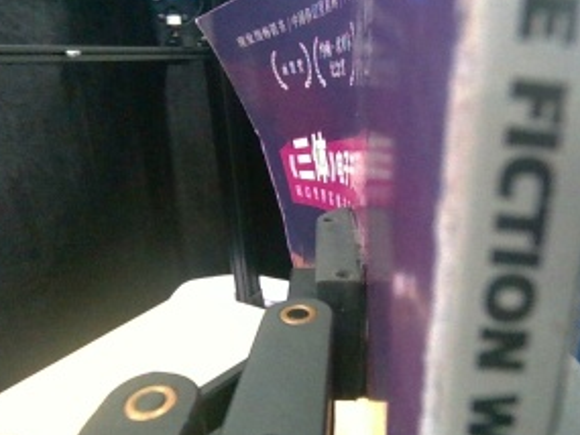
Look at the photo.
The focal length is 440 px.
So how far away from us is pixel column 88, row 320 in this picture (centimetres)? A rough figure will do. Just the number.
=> 140
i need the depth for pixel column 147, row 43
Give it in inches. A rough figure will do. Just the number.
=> 58
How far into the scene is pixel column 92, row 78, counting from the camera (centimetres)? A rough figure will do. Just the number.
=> 133
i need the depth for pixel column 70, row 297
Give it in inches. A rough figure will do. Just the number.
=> 53
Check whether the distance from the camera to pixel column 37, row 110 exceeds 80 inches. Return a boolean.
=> false
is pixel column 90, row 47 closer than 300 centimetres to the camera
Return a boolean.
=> true
